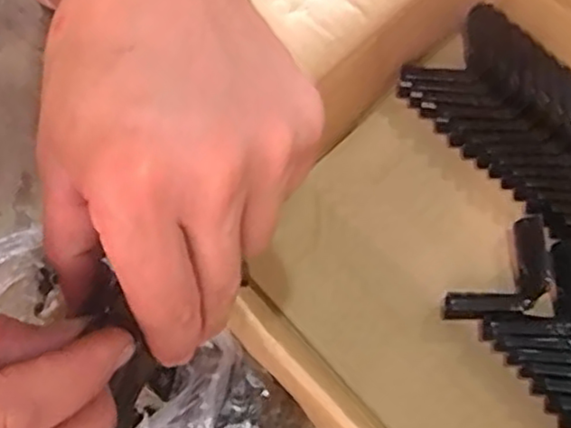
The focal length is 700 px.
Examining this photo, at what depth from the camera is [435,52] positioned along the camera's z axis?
21.14 inches

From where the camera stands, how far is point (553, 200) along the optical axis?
47.4 cm

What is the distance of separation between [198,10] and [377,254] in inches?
11.67

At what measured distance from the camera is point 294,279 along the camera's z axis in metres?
0.487

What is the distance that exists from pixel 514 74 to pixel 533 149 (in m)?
0.054

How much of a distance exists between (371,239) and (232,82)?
29.3cm

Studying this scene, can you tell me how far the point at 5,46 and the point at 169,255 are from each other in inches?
16.58

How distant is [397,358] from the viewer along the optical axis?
476mm

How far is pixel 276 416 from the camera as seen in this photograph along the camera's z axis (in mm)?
459

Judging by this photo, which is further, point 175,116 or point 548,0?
point 548,0

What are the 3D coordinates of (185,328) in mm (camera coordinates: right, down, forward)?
(-34, 39, 236)

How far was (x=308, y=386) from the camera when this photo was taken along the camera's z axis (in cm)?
35.1

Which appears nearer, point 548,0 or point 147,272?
point 147,272

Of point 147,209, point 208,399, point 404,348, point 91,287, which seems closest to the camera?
point 147,209

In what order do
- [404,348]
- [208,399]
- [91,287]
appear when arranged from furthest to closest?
[404,348], [208,399], [91,287]

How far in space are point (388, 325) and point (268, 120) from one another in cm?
29.1

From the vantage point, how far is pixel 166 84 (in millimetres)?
209

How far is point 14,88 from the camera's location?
1.781 ft

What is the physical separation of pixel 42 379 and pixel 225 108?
3.73 inches

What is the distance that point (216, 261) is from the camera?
0.231 metres

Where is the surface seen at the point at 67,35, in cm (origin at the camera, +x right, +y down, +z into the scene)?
(-7.0, -5.7, 22.3)

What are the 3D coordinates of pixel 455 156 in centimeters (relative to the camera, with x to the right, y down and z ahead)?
(12.4, -4.2, 50.8)

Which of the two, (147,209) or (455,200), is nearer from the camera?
(147,209)
